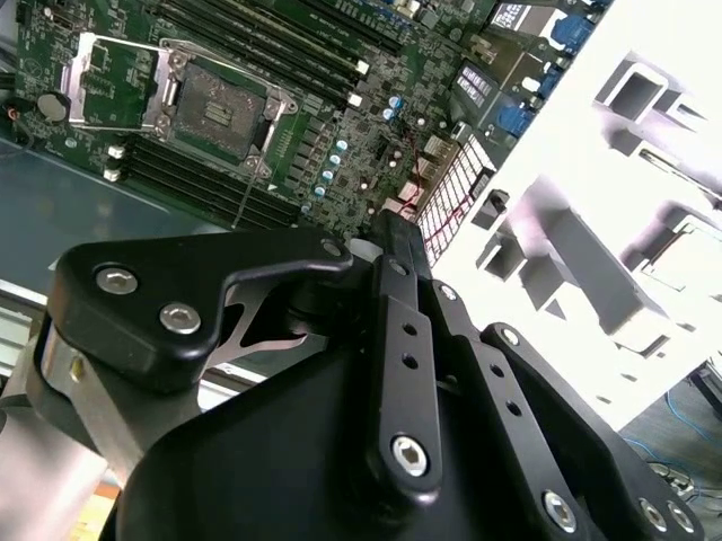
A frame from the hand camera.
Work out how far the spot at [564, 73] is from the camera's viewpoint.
17.1cm
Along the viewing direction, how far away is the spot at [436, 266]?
21.8cm
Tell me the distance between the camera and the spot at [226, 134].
33.6cm
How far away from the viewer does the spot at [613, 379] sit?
48.5cm
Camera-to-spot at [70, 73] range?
26.6cm
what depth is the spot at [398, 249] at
13.7cm
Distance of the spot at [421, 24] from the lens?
29.5cm
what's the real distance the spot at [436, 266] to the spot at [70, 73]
24.5cm
